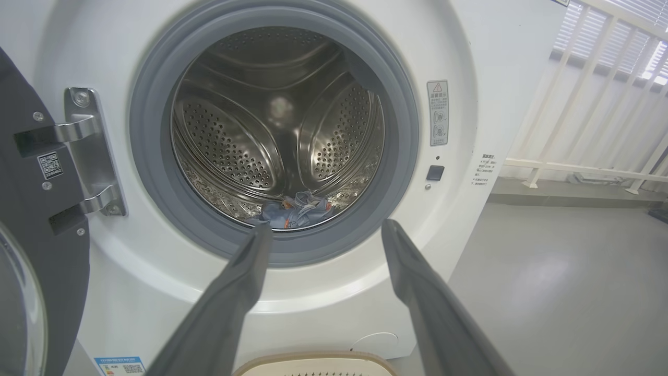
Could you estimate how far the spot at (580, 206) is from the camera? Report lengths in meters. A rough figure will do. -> The spot at (580, 206) sits about 1.52m away.
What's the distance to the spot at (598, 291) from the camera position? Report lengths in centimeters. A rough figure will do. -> Approximately 87cm.
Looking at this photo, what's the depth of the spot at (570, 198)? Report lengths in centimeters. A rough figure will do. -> The camera is 147cm from the spot at (570, 198).
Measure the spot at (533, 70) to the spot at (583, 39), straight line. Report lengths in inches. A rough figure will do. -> My estimate is 57in.
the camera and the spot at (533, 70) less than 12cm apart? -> No
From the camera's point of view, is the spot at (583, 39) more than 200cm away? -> No
